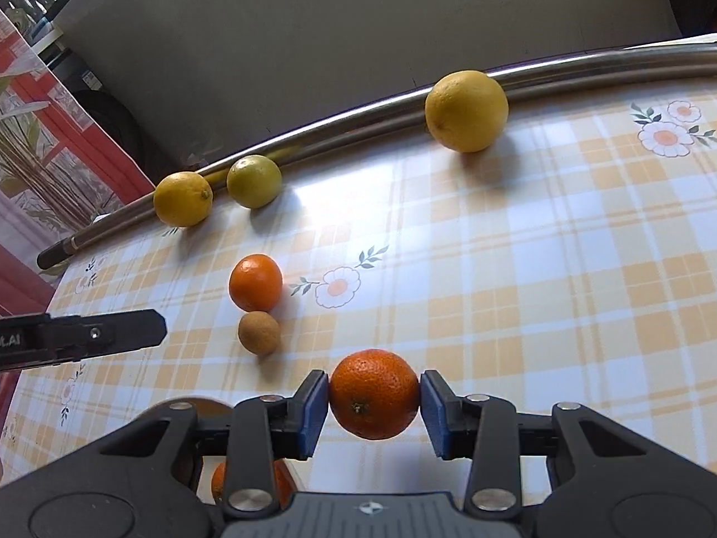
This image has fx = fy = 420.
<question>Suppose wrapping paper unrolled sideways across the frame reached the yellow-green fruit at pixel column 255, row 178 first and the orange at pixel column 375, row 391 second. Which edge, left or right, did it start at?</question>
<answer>Left</answer>
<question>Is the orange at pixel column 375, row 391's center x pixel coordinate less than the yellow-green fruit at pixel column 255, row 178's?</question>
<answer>No</answer>
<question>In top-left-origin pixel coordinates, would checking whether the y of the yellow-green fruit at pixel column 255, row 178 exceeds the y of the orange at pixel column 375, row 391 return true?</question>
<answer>No</answer>
